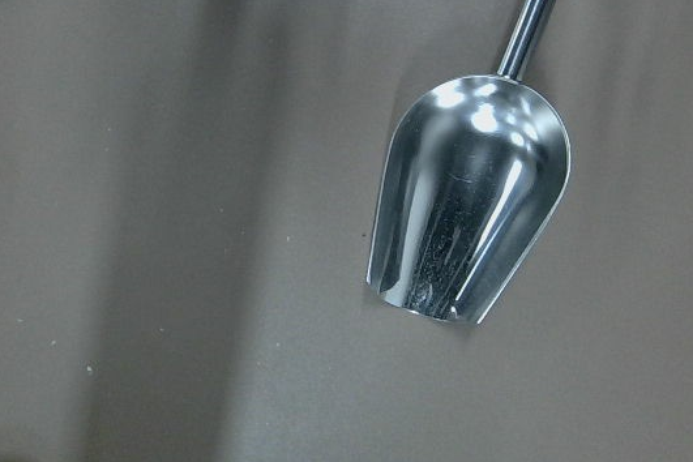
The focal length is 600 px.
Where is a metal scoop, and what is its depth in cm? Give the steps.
Position in the image: (478, 157)
Opposite edges: (448, 82), (569, 159)
Span in the image = √((569 - 448)² + (159 - 82)²) = 143 px
True span ≈ 7.8 cm
Distance = focal length × true span / span in the image = 600 × 7.8 / 143 = 32.7 cm
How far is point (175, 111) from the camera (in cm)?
36.4
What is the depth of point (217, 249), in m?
0.364
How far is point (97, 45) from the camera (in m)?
0.364
